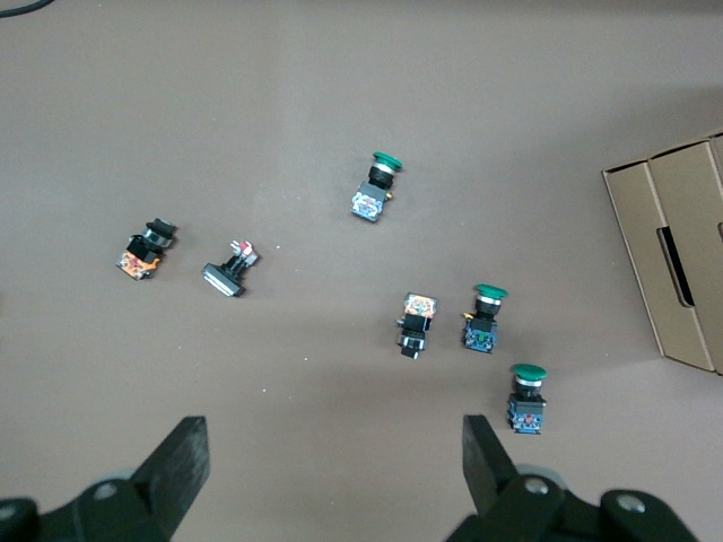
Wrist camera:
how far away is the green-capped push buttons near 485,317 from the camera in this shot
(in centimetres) 52.6 cm, roughly.
